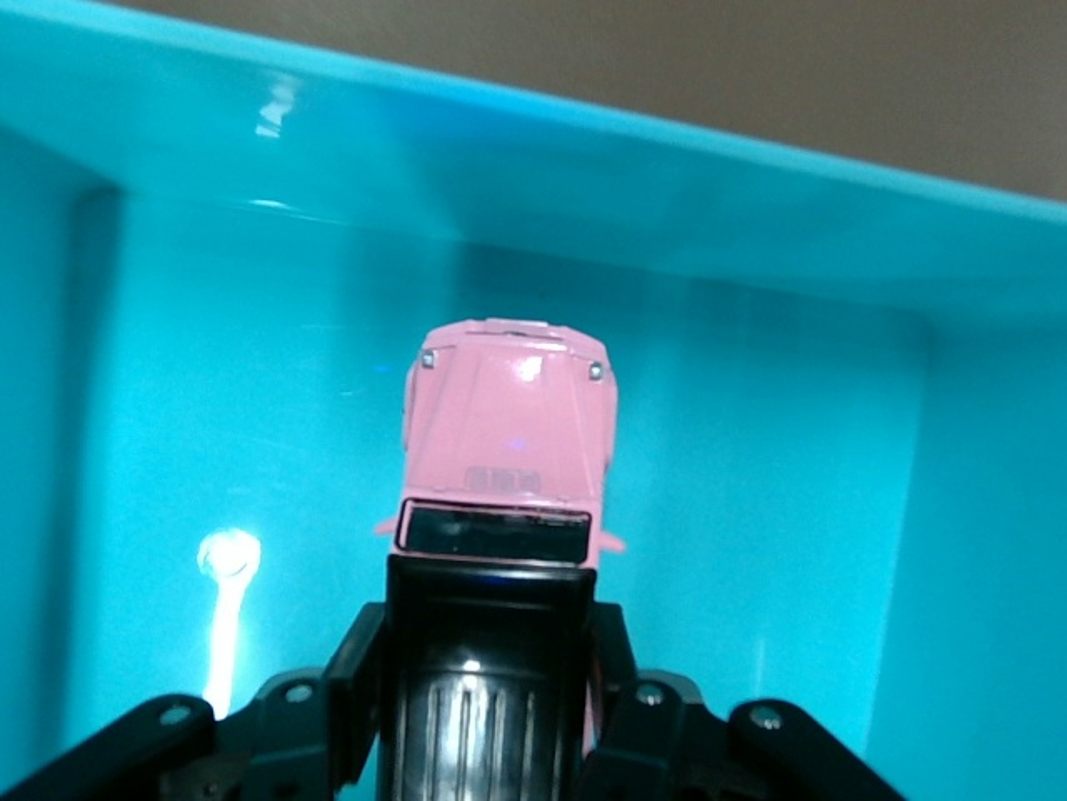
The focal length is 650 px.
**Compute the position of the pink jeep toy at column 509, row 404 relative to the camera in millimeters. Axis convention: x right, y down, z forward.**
(-7, 0, 152)

